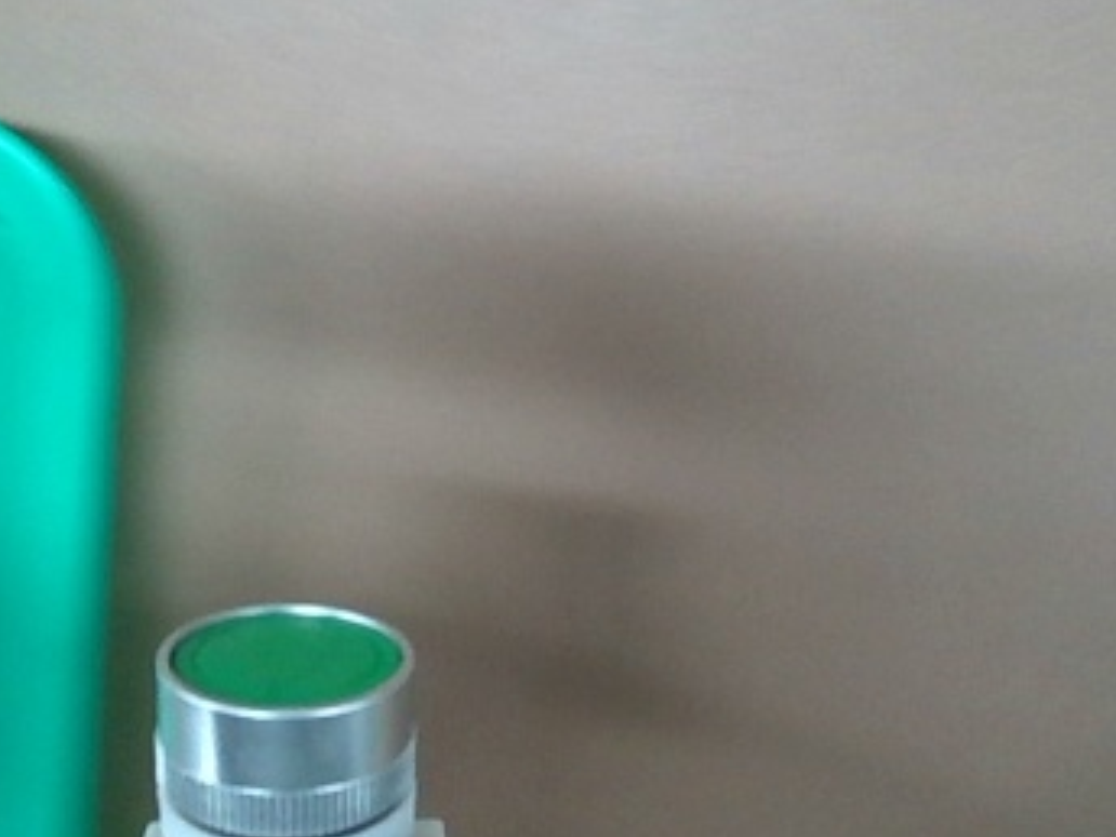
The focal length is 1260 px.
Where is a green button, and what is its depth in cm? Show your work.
Position in the image: (280, 656)
Edges: (173, 660), (403, 660)
Size in the image = 403 − 173 = 230 px
Real size ≈ 2.6 cm
Distance from the camera = focal length × real size / size in the image = 1260 × 2.6 / 230 = 14.2 cm
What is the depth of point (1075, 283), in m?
0.243
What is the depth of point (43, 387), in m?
0.263
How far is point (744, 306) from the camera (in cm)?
25.3
